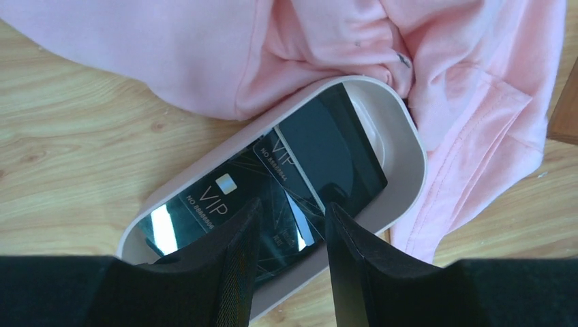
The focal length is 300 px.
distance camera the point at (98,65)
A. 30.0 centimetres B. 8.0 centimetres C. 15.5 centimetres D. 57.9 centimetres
C
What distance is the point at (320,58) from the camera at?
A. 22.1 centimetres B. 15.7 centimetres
B
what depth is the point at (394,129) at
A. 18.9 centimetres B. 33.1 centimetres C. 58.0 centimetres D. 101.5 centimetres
A
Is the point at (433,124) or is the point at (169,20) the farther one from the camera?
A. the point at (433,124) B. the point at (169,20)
A
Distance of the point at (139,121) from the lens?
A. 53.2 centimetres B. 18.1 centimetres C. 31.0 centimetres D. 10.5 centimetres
B
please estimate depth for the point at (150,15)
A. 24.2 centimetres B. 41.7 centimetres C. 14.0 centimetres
C
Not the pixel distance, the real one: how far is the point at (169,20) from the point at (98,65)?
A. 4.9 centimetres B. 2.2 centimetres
A
